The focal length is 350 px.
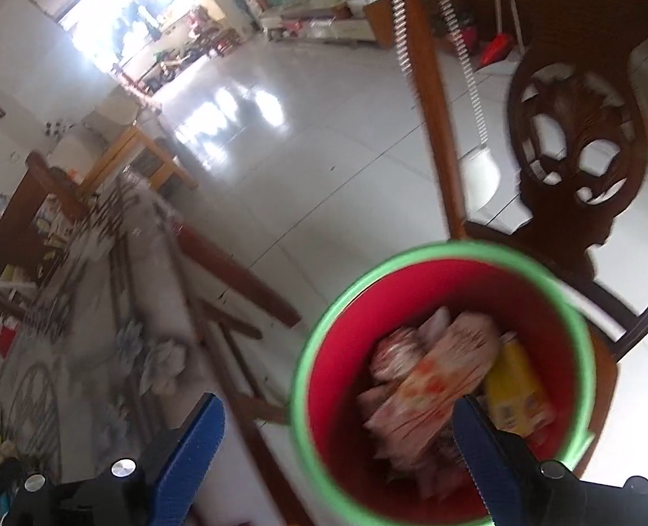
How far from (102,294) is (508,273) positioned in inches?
18.85

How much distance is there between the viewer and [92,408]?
29.5cm

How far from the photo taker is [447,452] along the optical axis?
281mm

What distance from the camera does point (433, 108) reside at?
1.231 ft

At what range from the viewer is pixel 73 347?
38.1 cm

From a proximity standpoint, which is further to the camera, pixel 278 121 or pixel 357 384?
pixel 278 121

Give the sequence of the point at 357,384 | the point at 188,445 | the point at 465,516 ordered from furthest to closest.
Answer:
the point at 357,384 → the point at 465,516 → the point at 188,445

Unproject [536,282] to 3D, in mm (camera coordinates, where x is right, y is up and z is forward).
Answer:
(168, -10, 236)

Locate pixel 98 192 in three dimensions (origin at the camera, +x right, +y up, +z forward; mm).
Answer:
(-1356, 472, 1740)

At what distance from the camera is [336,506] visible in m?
0.201

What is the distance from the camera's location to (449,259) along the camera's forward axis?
0.954 ft

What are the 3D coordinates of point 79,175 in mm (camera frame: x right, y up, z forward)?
(-1685, 667, 1904)

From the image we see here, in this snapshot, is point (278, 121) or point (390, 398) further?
point (278, 121)

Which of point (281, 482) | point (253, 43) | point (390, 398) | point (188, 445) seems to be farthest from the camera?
point (253, 43)

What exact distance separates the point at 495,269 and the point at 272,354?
979mm

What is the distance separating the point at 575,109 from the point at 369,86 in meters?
1.800

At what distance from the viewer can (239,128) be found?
2242 mm

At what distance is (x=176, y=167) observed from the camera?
1959mm

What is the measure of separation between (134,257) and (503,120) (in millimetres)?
1451

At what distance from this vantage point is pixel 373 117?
160.8cm

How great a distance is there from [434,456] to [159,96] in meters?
5.562

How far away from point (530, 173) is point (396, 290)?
218 mm

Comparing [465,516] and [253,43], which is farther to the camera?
[253,43]
